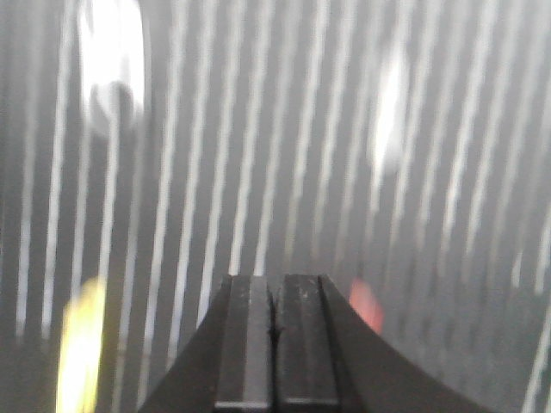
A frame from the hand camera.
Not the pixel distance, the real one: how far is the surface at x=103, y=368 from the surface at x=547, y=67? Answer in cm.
33 centimeters
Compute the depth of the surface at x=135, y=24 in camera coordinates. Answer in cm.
25 centimeters
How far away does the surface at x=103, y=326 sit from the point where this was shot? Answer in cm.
28 centimeters
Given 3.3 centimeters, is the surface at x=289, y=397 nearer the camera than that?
no
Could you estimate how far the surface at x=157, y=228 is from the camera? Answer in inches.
11 inches
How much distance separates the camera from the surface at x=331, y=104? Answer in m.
0.26 meters
